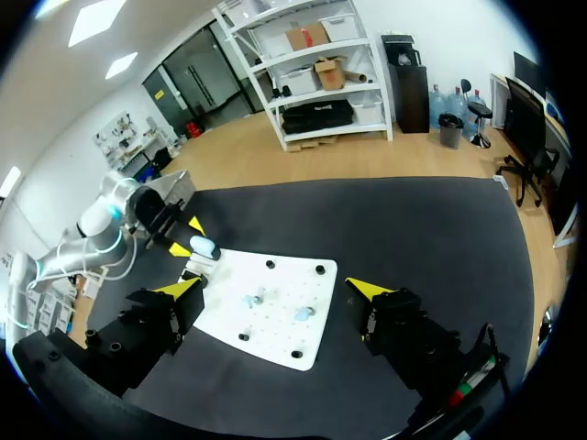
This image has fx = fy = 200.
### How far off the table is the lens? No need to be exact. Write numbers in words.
twenty-six centimetres

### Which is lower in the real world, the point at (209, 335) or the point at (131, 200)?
the point at (209, 335)

